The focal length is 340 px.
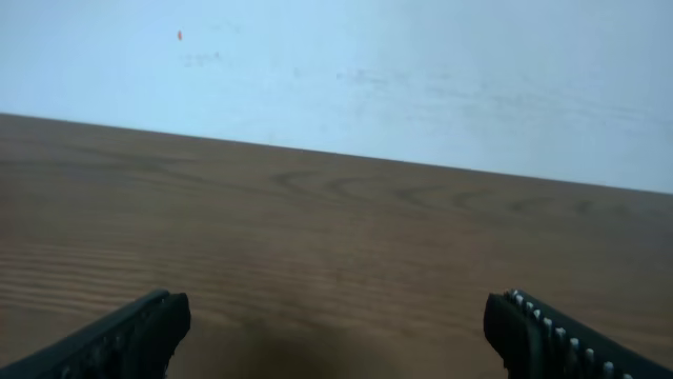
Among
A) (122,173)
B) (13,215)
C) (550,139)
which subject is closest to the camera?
(13,215)

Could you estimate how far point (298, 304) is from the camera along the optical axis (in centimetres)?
36.1

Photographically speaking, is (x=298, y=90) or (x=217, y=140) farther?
(x=217, y=140)

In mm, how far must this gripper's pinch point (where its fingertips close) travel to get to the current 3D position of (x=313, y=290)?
295

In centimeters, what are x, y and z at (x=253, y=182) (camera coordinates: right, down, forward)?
(-12.9, -1.1, 51.6)

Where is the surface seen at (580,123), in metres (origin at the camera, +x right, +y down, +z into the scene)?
(0.431, -0.117, 0.603)

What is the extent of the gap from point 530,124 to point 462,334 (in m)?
0.415

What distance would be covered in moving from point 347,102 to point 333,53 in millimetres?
82

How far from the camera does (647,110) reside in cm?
59.2

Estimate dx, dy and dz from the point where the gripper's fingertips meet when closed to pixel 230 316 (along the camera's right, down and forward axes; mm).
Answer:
(-107, 92, 243)

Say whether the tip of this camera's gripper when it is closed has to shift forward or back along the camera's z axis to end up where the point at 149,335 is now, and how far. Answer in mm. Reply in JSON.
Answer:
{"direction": "back", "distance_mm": 19}

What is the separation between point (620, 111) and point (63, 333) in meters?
0.835

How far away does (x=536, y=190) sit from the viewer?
0.630 meters

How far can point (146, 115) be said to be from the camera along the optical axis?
57.3 centimetres

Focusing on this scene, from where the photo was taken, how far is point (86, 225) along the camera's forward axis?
1.318 ft

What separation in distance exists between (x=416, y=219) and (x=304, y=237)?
0.173 m

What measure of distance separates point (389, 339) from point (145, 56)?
52.6 cm

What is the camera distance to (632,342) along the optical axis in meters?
0.387

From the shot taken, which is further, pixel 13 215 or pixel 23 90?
pixel 23 90

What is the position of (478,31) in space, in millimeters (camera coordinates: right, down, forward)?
(210, -238, 509)

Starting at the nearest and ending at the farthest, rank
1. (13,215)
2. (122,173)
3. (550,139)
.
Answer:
(13,215) < (122,173) < (550,139)

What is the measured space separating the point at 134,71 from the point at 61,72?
0.373ft

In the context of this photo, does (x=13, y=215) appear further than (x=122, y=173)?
No

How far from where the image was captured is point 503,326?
8.6 centimetres

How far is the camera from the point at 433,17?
0.496 meters

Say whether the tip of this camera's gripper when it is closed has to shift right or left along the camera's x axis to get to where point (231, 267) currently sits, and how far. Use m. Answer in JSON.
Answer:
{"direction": "left", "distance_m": 0.120}

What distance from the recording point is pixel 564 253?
49.6 cm
